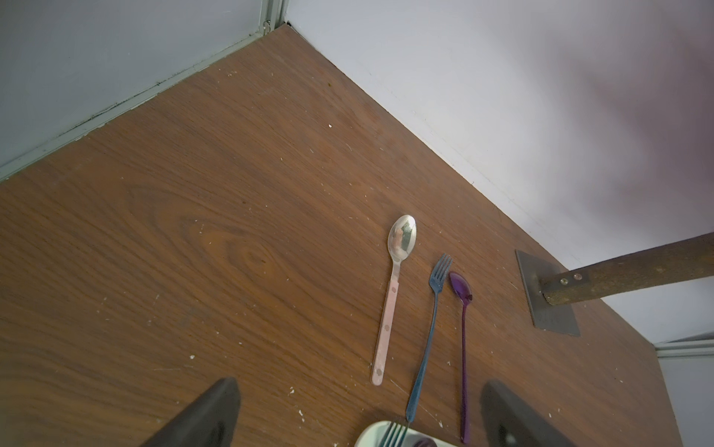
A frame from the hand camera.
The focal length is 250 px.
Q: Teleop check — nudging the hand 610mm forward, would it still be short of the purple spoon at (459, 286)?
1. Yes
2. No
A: 2. No
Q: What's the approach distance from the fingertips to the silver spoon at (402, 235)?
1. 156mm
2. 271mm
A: 2. 271mm
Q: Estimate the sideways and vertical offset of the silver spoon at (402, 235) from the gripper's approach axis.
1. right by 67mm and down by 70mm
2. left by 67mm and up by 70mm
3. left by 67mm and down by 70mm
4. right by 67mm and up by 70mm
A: 1. right by 67mm and down by 70mm
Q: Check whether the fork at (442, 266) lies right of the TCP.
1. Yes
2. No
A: 1. Yes
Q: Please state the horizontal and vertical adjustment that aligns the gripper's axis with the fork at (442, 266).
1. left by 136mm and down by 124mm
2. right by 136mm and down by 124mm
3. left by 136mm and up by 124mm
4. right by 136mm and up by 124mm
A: 2. right by 136mm and down by 124mm
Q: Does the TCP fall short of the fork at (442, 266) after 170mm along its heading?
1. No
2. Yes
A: 2. Yes
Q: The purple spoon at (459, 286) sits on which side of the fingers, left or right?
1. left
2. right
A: 2. right
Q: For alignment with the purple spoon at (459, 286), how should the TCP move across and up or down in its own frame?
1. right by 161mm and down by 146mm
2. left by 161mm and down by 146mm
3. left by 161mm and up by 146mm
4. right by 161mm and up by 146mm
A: 1. right by 161mm and down by 146mm
